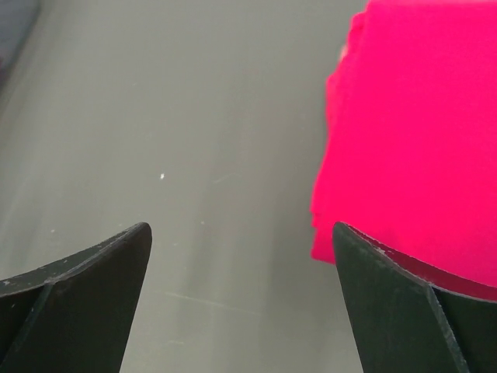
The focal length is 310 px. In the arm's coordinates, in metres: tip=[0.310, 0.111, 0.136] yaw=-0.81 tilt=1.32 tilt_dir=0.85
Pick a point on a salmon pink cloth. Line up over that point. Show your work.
Salmon pink cloth: pixel (408, 175)
Spot straight below the gripper: (291, 271)
Error right in the image ≈ 0.093 m
Error up in the image ≈ 0.047 m
Image right, in the arm's axes = (cos(yaw), sin(yaw)) = (cos(-0.81), sin(-0.81)) = (0.689, -0.724)
Image up, in the arm's axes = (-sin(yaw), cos(yaw)) = (0.724, 0.689)
Move = error right * image right + error up * image up = 0.093 * (0.689, -0.724) + 0.047 * (0.724, 0.689) = (0.098, -0.035) m
Target = tip + move = (0.310, 0.111) + (0.098, -0.035) = (0.408, 0.076) m
Length of the move = sqrt(0.098^2 + (-0.035)^2) = 0.104 m
Lined up to begin with (within 0.02 m)? 0.104 >= 0.02, so no
